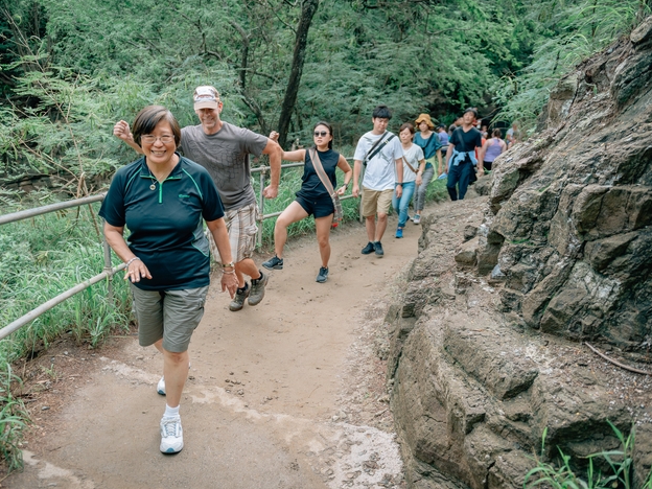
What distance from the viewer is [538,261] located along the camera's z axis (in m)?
3.53

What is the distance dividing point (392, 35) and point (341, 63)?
1.88m

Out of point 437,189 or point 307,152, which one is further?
point 437,189

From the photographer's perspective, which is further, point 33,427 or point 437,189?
point 437,189

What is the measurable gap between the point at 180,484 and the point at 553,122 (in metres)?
3.94

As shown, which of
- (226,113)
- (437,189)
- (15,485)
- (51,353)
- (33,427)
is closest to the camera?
(15,485)

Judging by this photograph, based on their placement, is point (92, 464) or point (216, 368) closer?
point (92, 464)

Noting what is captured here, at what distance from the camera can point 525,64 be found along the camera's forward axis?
19.9 m

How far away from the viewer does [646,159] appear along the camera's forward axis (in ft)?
9.86

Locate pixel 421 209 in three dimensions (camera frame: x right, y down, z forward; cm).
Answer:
(172, -63, 1062)

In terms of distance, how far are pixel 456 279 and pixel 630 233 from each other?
1.41m

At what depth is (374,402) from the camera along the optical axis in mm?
4272

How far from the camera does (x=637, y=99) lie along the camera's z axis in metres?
3.48

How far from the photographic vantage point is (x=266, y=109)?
12927 mm

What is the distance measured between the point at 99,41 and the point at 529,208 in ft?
32.9

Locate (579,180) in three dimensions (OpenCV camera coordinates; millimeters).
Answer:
(1413, -359, 3325)

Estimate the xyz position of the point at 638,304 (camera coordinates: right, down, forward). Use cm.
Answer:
(155, 30, 296)

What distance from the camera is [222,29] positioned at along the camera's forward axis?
11.1 meters

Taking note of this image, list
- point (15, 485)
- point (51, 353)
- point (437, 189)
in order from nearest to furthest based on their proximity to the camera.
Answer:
point (15, 485), point (51, 353), point (437, 189)

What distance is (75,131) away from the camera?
8292 mm

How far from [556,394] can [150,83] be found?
890 centimetres

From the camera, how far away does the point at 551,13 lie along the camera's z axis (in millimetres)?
7516

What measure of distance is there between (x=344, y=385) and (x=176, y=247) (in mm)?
2042
